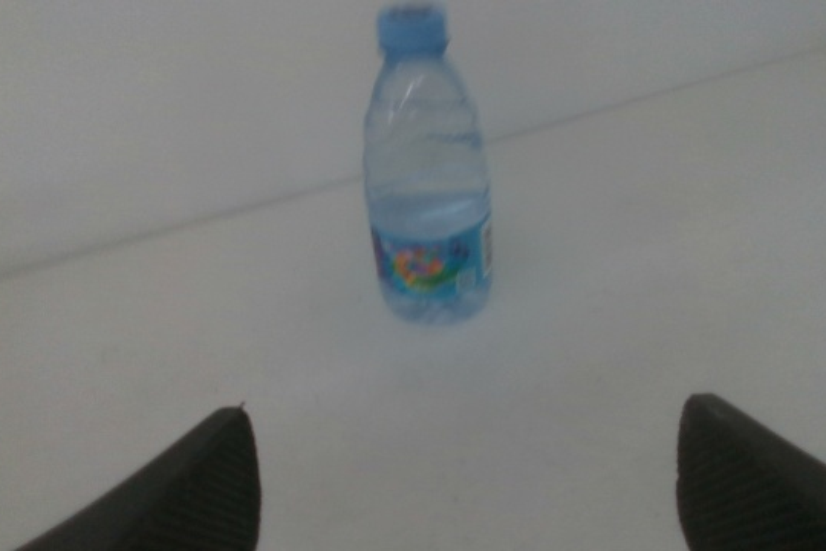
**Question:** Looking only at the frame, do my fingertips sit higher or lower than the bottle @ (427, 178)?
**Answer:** The fingertips are lower in the frame.

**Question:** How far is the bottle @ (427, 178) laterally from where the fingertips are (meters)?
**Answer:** Approximately 0.011 m left.

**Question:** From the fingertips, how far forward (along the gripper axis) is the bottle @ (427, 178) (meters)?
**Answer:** Still 0.222 m.

